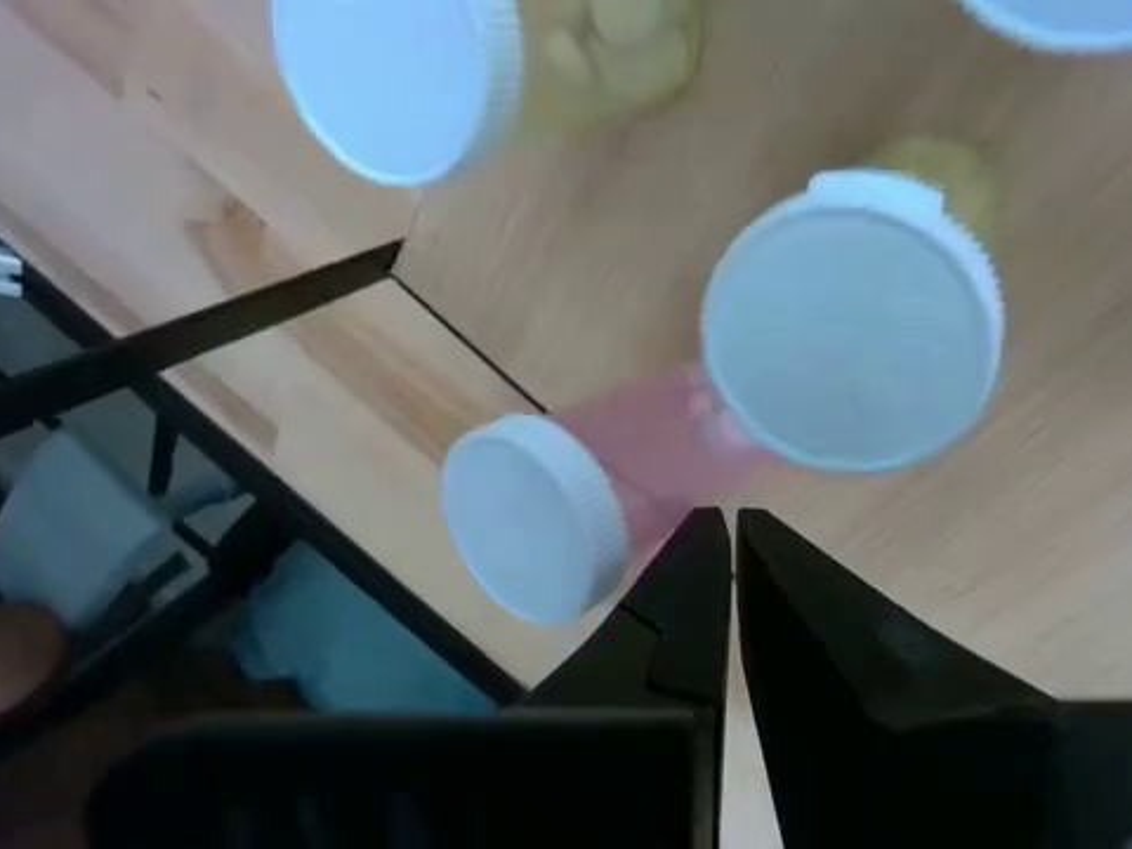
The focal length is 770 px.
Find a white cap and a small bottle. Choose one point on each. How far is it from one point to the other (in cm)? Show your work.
White cap: pixel (850, 310), depth ≈ 6.7 cm
Small bottle: pixel (430, 81), depth ≈ 7.4 cm
Gap across the image ≈ 4.5 cm
Depth gap = 7.4 - 6.7 = 0.7 cm
Straight-line distance = sqrt(gap across the image^2 + depth gap^2) = sqrt(4.5^2 + 0.7^2) = 4.6 cm
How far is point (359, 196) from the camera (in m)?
0.219
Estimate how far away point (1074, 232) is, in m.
0.112
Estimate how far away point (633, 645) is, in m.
0.067
